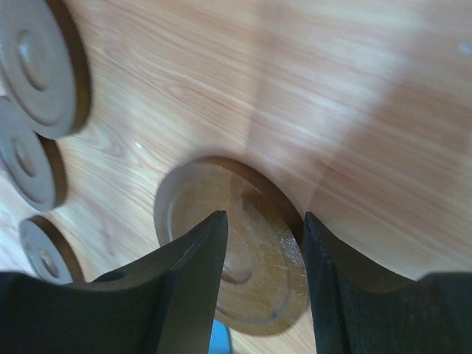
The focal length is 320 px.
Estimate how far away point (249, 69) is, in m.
0.142
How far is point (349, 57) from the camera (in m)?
0.117
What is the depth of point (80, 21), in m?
0.193
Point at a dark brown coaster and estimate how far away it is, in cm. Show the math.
Pixel: (29, 155)
Opposite edges: (2, 97), (54, 207)
Size in pixels = √((54 - 2)² + (207 - 97)²) = 122 px
True size ≈ 10.3 cm
Distance = focal length · true size / size in pixels = 320 · 10.3 / 122 = 27.0 cm
